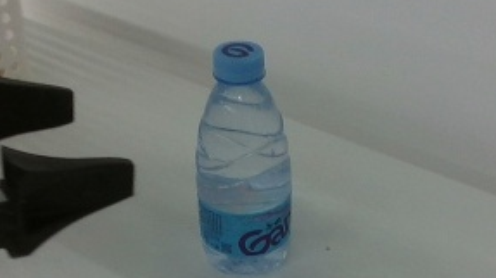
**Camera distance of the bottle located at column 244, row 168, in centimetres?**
I'd say 51.0 centimetres.

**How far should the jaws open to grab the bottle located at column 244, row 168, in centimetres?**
About 6.1 centimetres, judging by the image.

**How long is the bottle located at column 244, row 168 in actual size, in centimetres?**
16.4 centimetres.

